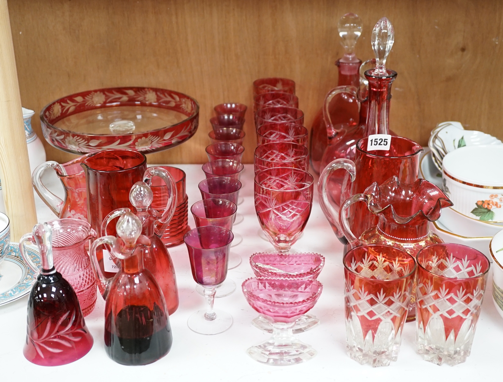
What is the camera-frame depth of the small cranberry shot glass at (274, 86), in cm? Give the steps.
Edge pixels: (253, 88), (295, 85)
True size across the line of sight ≈ 10.4 cm
Apparent size = √((295 - 253)² + (88 - 85)²) = 42 px
Focal length ≈ 530 px
Depth = focal length × true size / apparent size = 530 × 10.4 / 42 = 131.2 cm
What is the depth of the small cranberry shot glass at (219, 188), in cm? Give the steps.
Edge pixels: (198, 185), (239, 191)
True size across the line of sight ≈ 7.6 cm
Apparent size = √((239 - 198)² + (191 - 185)²) = 41 px
Depth = focal length × true size / apparent size = 530 × 7.6 / 41 = 98.2 cm
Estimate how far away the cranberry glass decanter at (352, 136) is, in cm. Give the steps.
Edge pixels: (389, 21), (328, 193)
True size across the line of sight ≈ 35.0 cm
Apparent size = √((389 - 328)² + (193 - 21)²) = 182 px
Depth = focal length × true size / apparent size = 530 × 35.0 / 182 = 101.9 cm
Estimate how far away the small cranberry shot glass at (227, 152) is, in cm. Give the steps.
Edge pixels: (205, 149), (244, 150)
True size across the line of sight ≈ 8.2 cm
Apparent size = √((244 - 205)² + (150 - 149)²) = 39 px
Depth = focal length × true size / apparent size = 530 × 8.2 / 39 = 111.4 cm
